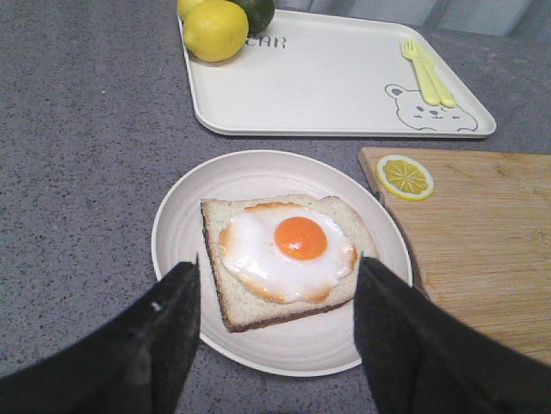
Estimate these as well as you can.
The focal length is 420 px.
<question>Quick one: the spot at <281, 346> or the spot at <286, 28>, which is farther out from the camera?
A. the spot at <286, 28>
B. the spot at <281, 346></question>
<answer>A.</answer>
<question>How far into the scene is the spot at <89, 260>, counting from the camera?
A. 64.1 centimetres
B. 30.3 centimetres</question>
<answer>B.</answer>
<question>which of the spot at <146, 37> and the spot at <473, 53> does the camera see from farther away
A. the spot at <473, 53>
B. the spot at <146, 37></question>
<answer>A.</answer>
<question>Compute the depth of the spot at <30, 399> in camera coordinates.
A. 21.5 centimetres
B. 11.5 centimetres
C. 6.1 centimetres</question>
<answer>C.</answer>
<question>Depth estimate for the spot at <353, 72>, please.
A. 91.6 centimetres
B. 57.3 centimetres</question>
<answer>B.</answer>
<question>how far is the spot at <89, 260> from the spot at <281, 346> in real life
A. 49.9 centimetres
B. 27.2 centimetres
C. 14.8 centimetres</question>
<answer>C.</answer>
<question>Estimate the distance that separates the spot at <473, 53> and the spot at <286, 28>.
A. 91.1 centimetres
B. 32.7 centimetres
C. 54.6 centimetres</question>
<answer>B.</answer>
